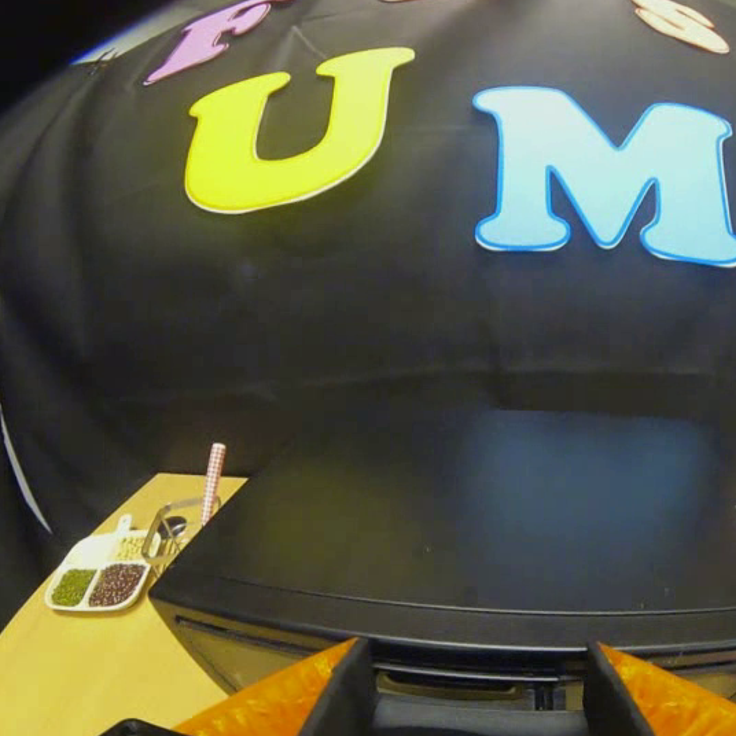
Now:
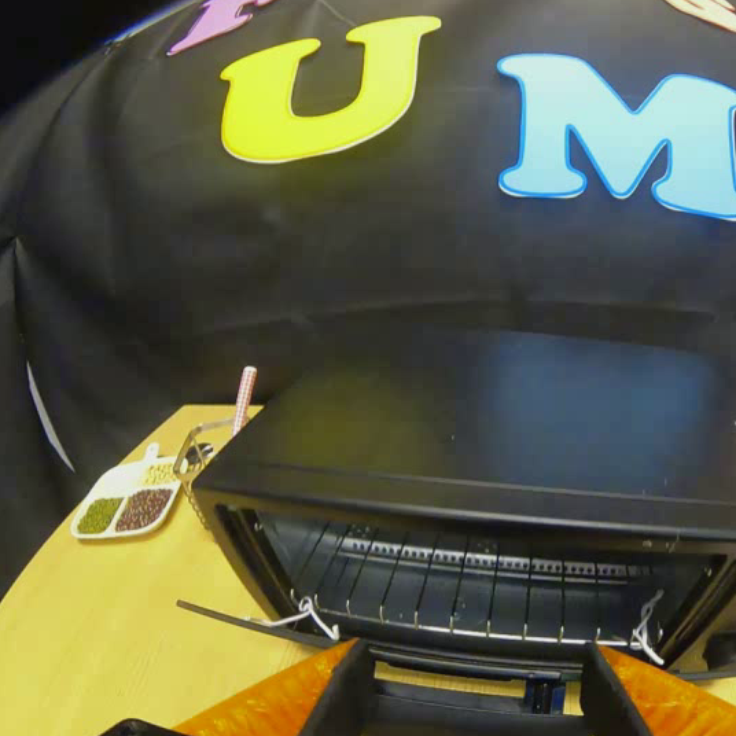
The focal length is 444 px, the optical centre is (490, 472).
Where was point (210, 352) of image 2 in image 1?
[180, 419]
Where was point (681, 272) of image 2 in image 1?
[663, 327]
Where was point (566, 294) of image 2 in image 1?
[545, 356]
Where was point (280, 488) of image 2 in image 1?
[242, 609]
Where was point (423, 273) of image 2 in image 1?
[397, 338]
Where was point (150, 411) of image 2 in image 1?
[123, 478]
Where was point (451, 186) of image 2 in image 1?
[424, 239]
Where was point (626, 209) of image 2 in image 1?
[613, 260]
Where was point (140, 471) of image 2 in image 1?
[113, 544]
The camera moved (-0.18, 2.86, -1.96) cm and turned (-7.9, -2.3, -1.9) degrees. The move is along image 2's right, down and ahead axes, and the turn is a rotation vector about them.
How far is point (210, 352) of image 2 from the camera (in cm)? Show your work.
In image 1: (180, 419)
Lens distortion: too large to triangulate
Depth: about 53.1 cm
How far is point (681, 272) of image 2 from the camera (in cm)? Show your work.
In image 1: (663, 327)
Lens distortion: too large to triangulate
Depth: about 49.4 cm
